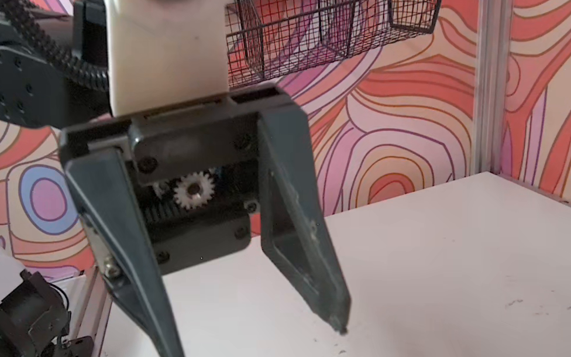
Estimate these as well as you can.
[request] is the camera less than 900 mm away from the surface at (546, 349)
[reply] Yes
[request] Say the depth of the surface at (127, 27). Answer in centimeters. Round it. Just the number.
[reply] 13
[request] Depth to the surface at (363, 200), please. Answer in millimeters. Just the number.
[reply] 804
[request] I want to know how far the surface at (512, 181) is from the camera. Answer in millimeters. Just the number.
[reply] 786
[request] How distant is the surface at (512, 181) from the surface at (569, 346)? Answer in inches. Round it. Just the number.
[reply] 17
